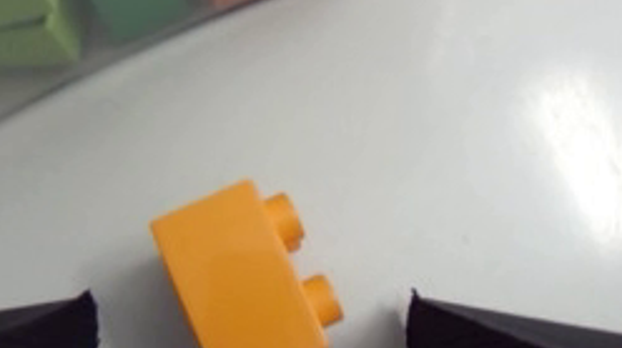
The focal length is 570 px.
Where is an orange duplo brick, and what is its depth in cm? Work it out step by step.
Pixel: (242, 286)
Opposite edges: (184, 310), (292, 262)
Size in the image = √((292 - 184)² + (310 - 262)²) = 118 px
Actual size ≈ 1.9 cm
Depth = focal length × actual size / size in the image = 570 × 1.9 / 118 = 9.2 cm
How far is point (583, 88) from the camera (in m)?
0.13
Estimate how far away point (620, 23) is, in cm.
13.2
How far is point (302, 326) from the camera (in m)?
0.09
